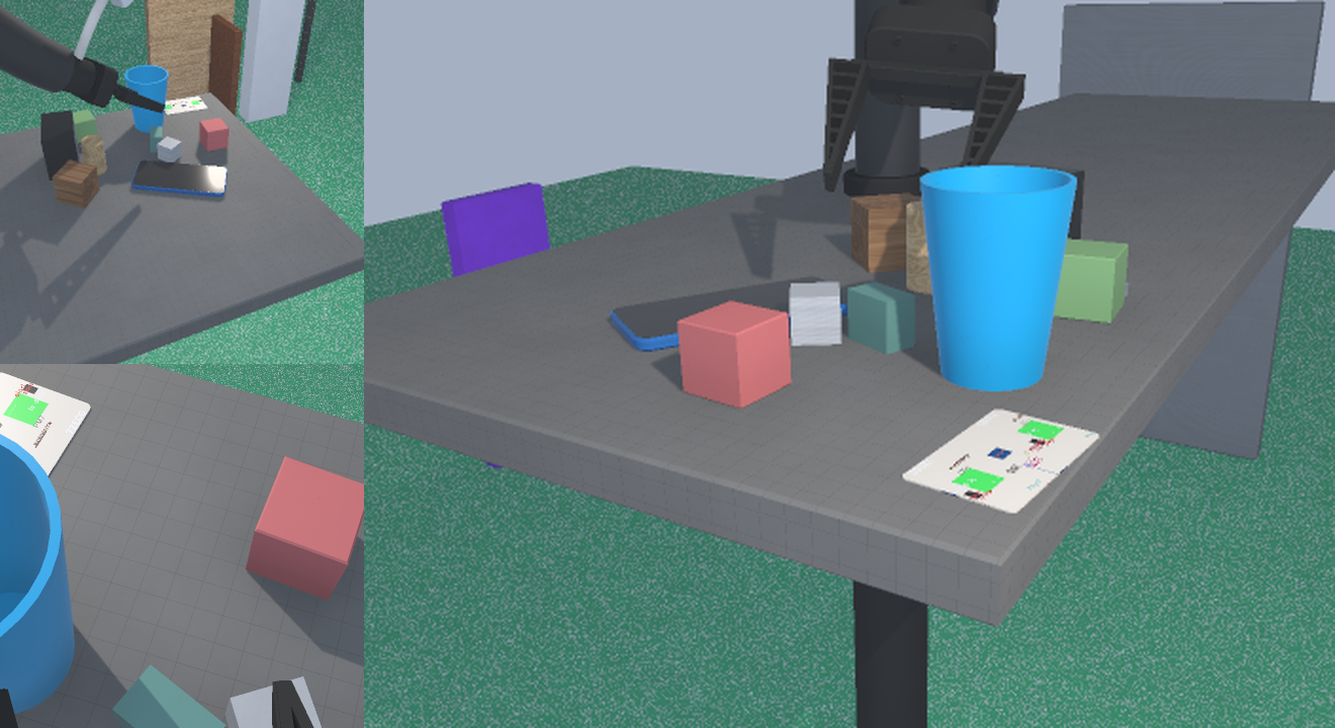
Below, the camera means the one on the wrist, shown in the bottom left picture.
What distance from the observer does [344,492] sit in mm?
253

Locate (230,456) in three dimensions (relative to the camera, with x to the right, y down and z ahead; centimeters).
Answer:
(2.4, -4.5, 30.9)

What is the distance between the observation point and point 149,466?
0.31 meters

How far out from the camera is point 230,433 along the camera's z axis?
0.32 metres

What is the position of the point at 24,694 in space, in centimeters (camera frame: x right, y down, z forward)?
(-5.6, 5.3, 22.5)

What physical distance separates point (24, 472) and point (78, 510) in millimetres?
106

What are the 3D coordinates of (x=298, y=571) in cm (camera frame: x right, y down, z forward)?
(5.0, 1.1, 26.1)

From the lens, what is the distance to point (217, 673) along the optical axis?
0.851 ft

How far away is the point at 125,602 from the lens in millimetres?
274

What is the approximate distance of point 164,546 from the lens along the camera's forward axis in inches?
11.27

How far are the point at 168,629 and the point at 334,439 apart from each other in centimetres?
13.3

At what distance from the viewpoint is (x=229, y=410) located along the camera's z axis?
32.2cm

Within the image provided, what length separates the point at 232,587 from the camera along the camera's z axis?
277 millimetres

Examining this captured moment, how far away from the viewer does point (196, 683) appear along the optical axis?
25.8cm
